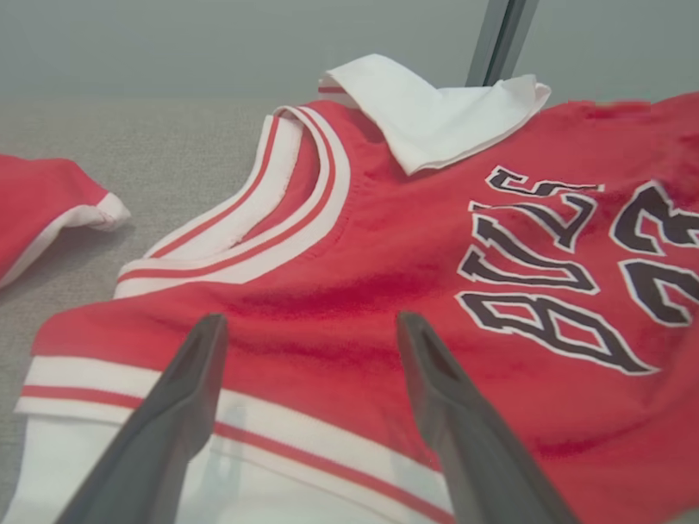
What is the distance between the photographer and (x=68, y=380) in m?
0.113

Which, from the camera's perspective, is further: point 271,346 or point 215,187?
point 215,187

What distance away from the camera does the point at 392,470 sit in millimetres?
110

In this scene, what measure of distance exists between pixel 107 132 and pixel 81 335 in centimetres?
18.6

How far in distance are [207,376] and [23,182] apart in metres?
0.136

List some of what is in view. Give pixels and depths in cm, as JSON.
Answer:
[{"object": "jersey", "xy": [371, 293], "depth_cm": 15.0}]

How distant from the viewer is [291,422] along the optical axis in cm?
12.0

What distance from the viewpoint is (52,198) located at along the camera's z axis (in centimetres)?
15.6

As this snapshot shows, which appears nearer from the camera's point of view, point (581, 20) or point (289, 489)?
point (289, 489)

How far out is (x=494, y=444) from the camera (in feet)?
0.221

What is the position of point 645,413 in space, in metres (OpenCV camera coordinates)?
(0.089, 0.046, 0.128)

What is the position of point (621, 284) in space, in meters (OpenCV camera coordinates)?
(0.111, 0.010, 0.178)

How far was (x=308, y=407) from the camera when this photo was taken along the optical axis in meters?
0.123

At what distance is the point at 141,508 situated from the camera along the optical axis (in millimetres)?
57

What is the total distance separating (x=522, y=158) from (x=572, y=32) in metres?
0.504

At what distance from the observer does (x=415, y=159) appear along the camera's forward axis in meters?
0.220

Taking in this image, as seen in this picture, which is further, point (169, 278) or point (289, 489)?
point (169, 278)

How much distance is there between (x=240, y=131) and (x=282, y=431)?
0.681ft
